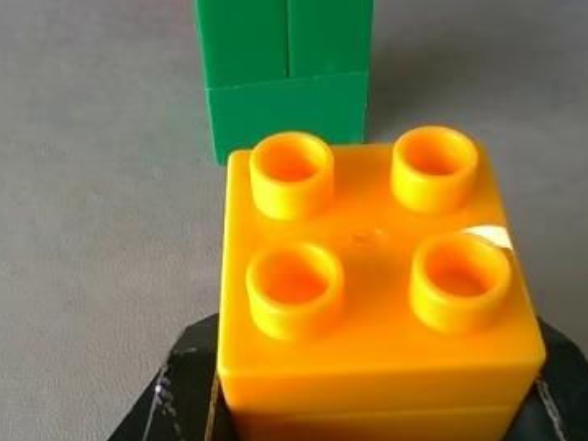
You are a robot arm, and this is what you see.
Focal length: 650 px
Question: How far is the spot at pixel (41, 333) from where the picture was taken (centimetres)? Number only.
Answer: 10.9

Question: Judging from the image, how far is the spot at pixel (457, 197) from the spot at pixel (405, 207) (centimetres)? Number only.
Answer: 0.6

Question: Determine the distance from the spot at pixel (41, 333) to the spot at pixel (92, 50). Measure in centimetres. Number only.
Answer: 8.8

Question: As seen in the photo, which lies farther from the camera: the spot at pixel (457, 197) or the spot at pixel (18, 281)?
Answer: spot at pixel (18, 281)

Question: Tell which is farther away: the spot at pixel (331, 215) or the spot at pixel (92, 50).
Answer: spot at pixel (92, 50)

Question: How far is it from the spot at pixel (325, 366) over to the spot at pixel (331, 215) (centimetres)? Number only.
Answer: 2.1

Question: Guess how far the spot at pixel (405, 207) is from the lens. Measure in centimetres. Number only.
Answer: 8.0

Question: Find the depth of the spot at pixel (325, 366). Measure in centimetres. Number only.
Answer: 6.4

